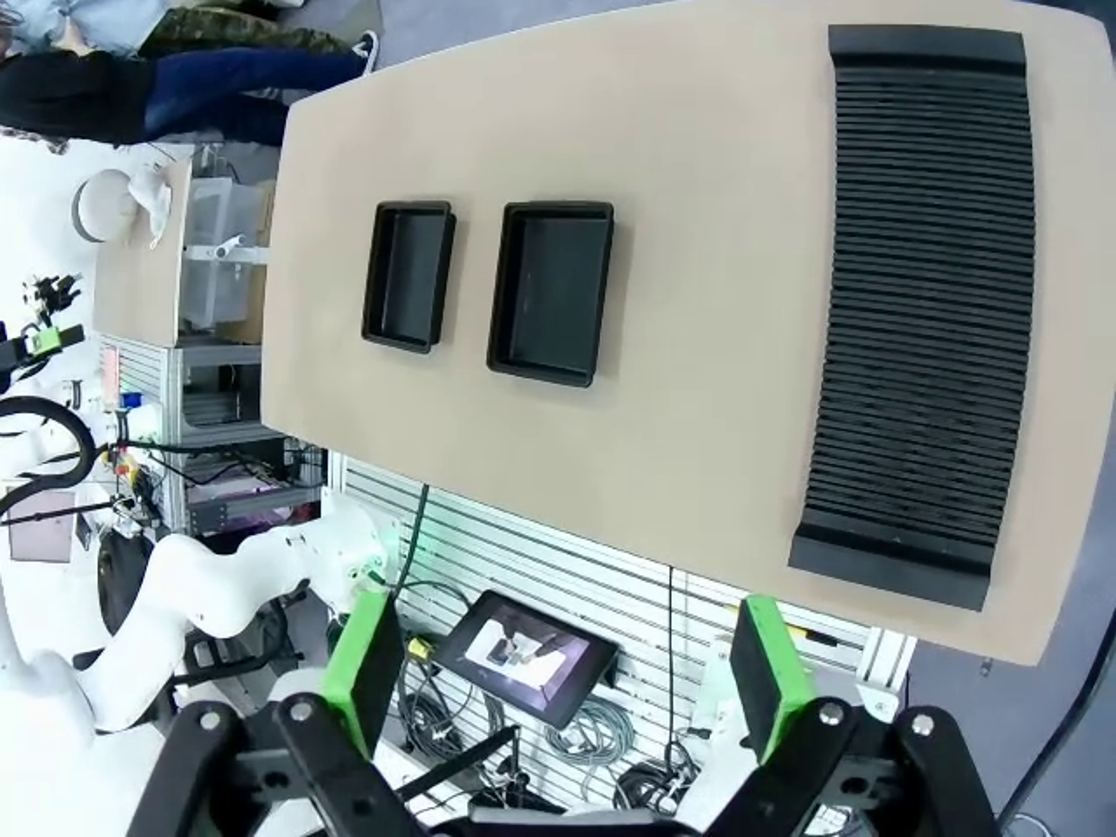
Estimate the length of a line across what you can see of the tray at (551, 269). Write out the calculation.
Real size ≈ 18.9 cm
Opposite edges: (539, 378), (560, 203)
Size in the image = √((560 − 539)² + (378 − 203)²) = 176 px
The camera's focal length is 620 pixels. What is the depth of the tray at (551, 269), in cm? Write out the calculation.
Distance = focal length × real size / size in the image = 620 × 18.9 / 176 = 66.6 cm
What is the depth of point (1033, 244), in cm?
38.2
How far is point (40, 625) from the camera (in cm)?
222.5
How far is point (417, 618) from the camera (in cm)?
107.7
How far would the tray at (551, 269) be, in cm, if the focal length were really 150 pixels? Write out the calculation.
Distance = focal length × real size / size in the image = 150 × 18.9 / 176 = 16.1 cm
